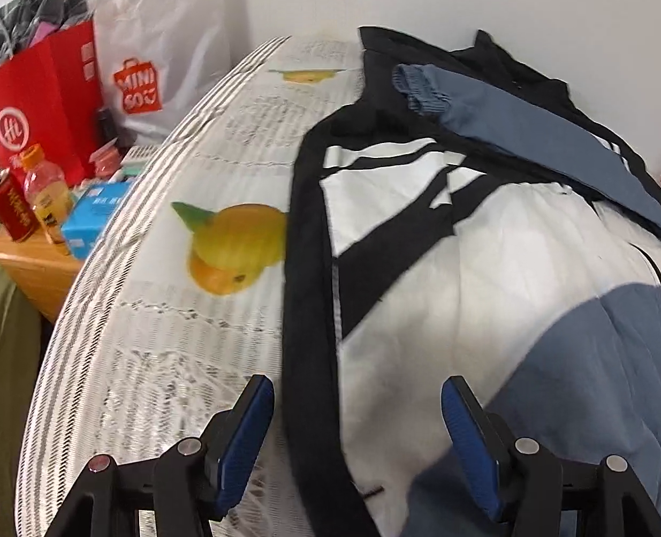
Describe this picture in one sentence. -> A black, white and blue-grey garment lies on a board with a patterned cover, with two gripper fingers in front and bags, a bottle and other small items on a wooden surface to the left.
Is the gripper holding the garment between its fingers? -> No, the gripper's fingers are open and not holding it.
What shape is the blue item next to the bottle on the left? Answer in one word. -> Box
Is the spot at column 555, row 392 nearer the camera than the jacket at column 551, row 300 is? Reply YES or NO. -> YES.
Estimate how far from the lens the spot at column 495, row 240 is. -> Roughly 16.7 centimetres.
